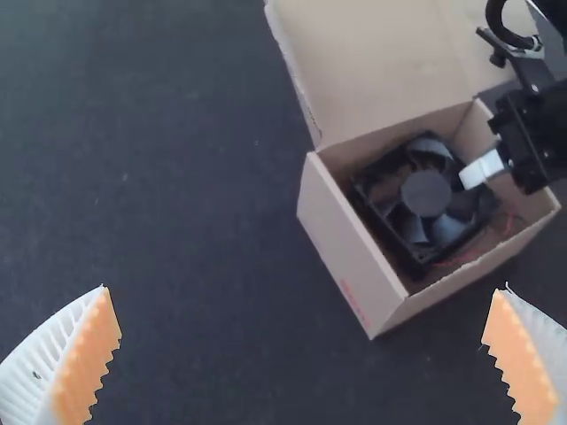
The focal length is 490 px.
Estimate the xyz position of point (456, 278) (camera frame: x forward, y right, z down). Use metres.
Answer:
(0.336, 0.109, 0.041)

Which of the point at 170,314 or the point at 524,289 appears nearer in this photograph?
the point at 170,314

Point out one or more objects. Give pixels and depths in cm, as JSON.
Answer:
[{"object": "cooling fan", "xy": [425, 192], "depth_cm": 36.8}, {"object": "cardboard box", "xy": [341, 234], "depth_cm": 35.1}, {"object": "mat", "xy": [159, 177], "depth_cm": 42.7}]

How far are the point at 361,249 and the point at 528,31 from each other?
23.5cm

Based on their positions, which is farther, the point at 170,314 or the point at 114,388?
the point at 170,314

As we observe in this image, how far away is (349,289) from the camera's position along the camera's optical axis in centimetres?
37.8

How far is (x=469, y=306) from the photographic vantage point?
0.401 meters

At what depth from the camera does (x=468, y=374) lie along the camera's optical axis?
37.0cm

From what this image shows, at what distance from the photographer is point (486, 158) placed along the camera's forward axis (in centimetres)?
33.0

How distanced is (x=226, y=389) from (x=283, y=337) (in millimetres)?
61

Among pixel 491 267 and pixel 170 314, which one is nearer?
pixel 170 314

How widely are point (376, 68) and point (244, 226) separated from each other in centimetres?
17.1

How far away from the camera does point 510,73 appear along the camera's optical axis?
37.0 cm

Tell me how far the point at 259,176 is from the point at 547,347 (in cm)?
36.4

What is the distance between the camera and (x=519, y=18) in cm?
34.4

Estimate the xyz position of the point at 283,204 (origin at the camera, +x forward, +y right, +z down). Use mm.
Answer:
(429, -20, -14)

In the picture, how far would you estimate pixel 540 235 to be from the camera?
0.451 metres

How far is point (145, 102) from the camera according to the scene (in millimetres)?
470
